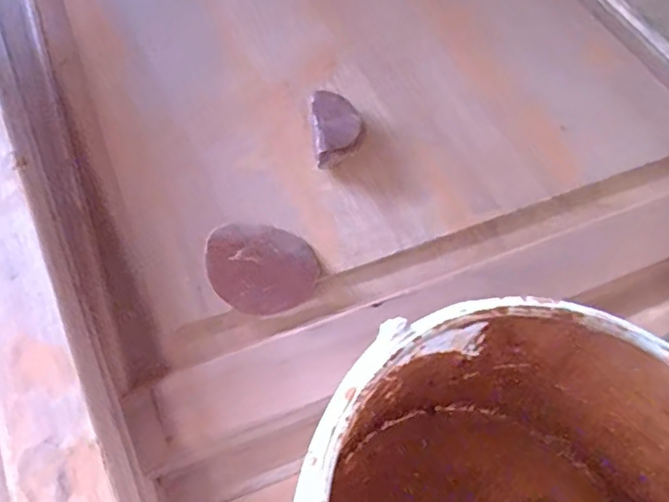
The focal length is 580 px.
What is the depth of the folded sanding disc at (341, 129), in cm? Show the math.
Edges: (327, 90), (327, 169)
True size ≈ 7.2 cm
Size in the image = 169 − 90 = 79 px
Distance = focal length × true size / size in the image = 580 × 7.2 / 79 = 52.9 cm
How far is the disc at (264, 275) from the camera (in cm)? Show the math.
Edges: (205, 268), (323, 268)
True size ≈ 9.2 cm
Size in the image = 323 − 205 = 118 px
Distance = focal length × true size / size in the image = 580 × 9.2 / 118 = 45.2 cm
